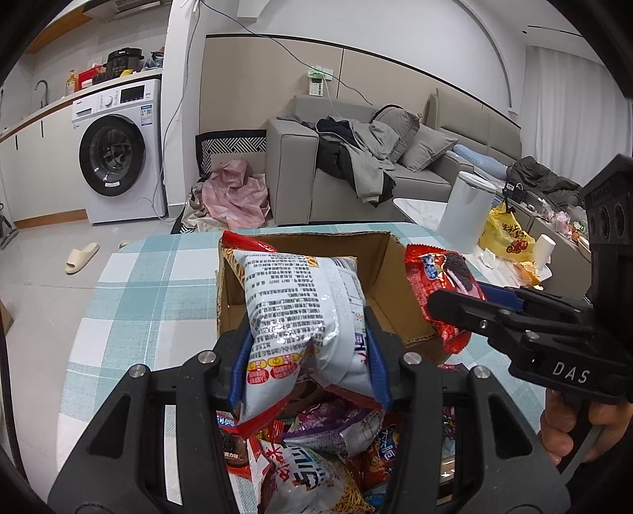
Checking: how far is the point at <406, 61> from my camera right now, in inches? It's roughly 67.1 in from the lens.
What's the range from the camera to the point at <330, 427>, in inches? Roughly 6.6 in from the viewpoint.
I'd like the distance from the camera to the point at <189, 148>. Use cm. Looks like 138.1 cm.
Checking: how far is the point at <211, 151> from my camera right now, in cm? I'd estimate 178.3 cm.
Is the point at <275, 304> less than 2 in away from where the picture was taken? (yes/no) No
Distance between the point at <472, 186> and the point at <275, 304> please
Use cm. Close to 86.1 cm.
